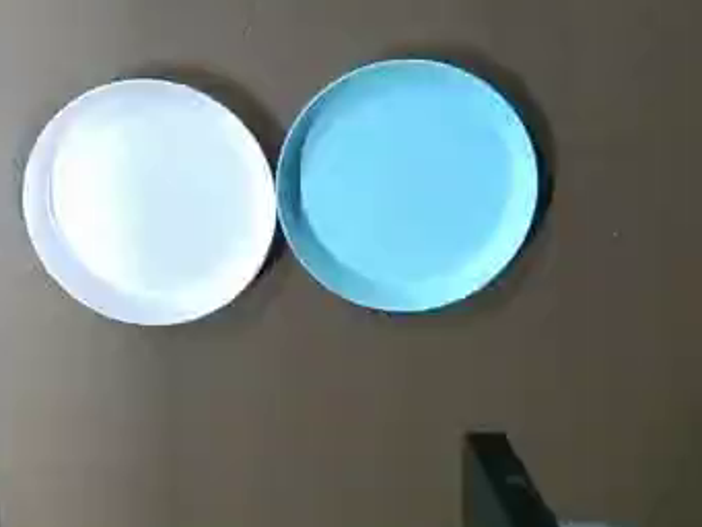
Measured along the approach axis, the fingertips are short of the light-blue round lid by 0.421 m.
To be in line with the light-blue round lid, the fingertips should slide 0.099 m right.
